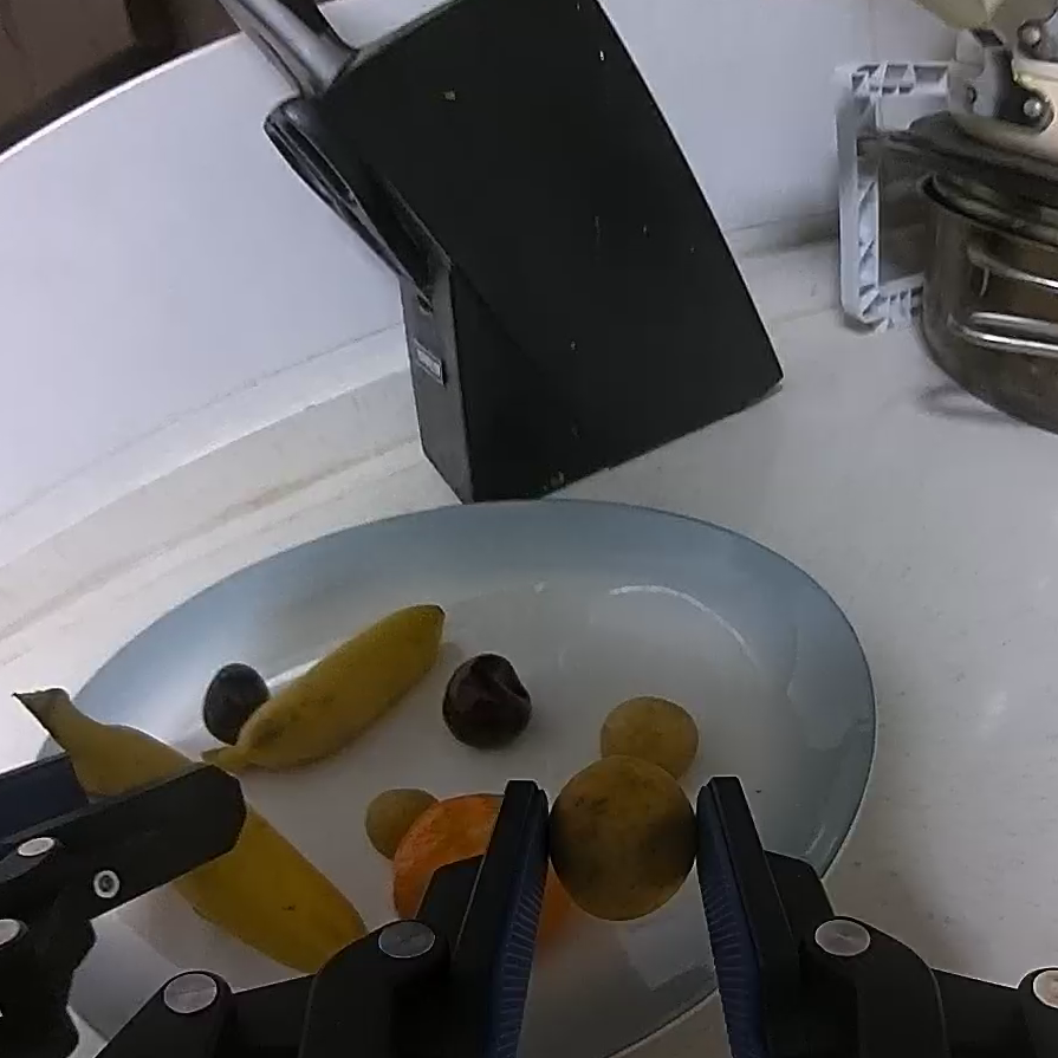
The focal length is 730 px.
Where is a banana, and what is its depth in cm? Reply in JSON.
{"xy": [316, 715], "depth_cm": 22.0}
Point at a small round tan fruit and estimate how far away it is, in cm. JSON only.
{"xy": [624, 817], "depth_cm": 11.3}
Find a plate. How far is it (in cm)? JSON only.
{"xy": [605, 603], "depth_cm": 26.3}
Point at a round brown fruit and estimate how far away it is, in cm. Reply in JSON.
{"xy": [388, 817], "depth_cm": 19.3}
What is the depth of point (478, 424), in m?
0.289
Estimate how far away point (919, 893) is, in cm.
17.6
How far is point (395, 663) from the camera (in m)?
0.237
